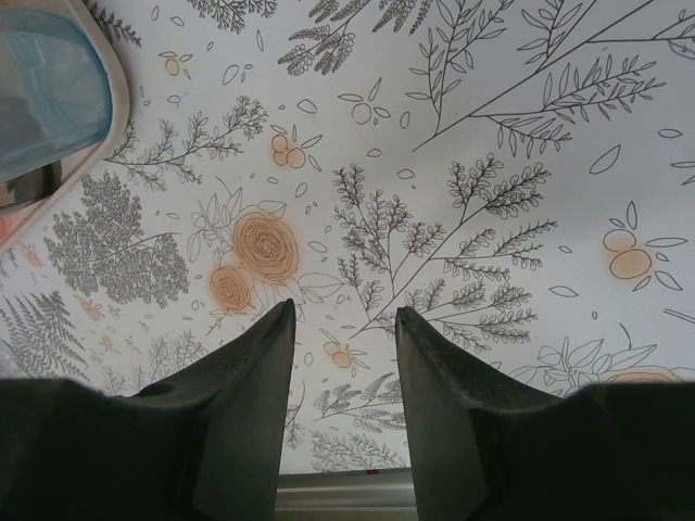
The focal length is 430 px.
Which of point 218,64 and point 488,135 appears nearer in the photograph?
point 488,135

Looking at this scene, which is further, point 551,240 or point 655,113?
point 551,240

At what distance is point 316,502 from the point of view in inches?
11.43

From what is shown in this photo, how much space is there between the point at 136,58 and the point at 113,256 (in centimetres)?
12.8

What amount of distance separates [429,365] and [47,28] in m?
0.21

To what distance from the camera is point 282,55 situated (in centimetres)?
17.0

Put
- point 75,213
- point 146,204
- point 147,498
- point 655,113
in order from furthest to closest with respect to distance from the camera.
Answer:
point 75,213, point 146,204, point 655,113, point 147,498

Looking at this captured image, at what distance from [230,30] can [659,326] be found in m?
0.20

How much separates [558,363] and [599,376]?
0.052 feet

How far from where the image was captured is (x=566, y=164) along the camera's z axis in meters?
0.15

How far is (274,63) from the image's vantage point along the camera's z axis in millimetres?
173

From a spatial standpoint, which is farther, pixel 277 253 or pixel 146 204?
pixel 146 204

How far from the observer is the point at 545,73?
0.449 ft

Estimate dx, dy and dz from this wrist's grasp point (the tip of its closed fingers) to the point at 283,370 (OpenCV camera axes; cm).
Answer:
(-1.7, 1.3, -2.8)

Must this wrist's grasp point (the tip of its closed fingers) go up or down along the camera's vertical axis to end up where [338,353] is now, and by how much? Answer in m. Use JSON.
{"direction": "down", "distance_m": 0.031}

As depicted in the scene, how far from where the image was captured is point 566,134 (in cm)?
14.2

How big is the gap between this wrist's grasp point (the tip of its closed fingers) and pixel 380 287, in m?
0.05

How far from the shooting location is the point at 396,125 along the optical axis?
16.3 centimetres

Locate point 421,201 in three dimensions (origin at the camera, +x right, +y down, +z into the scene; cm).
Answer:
(2.9, -2.3, 17.2)

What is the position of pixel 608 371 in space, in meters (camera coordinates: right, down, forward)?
(0.104, 0.046, 0.171)

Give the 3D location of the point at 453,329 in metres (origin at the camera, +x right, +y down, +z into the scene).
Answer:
(0.047, 0.032, 0.192)

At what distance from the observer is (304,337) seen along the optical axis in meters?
0.23

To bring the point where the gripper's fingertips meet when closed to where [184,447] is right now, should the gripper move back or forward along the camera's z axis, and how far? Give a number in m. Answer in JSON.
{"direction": "back", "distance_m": 0.095}

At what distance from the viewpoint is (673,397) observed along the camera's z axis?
3.5 centimetres

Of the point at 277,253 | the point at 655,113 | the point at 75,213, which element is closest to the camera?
the point at 655,113

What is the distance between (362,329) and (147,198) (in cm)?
13.9

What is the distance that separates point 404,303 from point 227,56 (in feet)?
0.43
